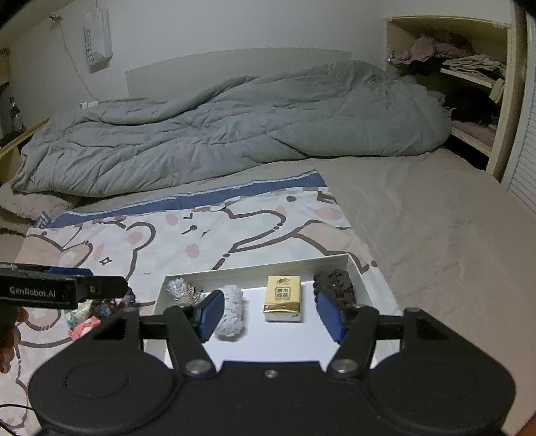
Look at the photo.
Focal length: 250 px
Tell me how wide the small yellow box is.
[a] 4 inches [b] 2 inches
[b] 2 inches
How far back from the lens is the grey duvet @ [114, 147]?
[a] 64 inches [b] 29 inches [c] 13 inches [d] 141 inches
[b] 29 inches
